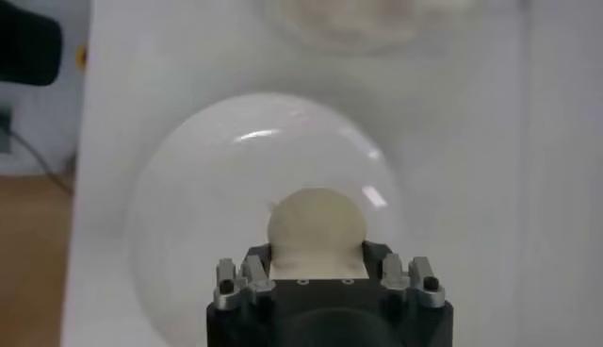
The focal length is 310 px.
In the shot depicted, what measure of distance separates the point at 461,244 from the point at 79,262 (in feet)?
1.533

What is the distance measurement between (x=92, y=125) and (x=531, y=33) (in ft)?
2.035

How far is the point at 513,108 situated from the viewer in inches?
18.44

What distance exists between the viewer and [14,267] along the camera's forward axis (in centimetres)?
89.5

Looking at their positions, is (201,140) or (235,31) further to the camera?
(235,31)

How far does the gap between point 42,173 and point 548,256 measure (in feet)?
3.655

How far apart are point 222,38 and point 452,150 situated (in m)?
0.338

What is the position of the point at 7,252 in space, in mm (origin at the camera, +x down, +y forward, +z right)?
(211, 891, -860)

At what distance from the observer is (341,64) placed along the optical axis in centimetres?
39.8

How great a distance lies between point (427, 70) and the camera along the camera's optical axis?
0.431 meters

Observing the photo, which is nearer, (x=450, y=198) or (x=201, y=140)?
(x=201, y=140)

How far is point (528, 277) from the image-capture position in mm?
458

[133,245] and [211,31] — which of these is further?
[211,31]

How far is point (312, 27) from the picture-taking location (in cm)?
38.5

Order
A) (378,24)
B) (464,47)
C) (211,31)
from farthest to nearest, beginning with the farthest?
(464,47)
(378,24)
(211,31)

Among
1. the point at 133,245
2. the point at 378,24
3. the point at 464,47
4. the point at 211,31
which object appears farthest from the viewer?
the point at 464,47

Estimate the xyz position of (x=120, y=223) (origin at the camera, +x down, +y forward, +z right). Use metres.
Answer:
(0.046, 0.326, -0.194)

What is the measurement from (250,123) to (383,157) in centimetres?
18.0

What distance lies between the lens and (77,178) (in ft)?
1.042

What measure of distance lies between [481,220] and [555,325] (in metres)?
0.206

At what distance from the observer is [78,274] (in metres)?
0.314

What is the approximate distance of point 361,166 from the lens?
1.249ft

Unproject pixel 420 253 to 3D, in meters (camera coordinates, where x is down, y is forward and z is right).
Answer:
(0.100, 0.417, 0.157)
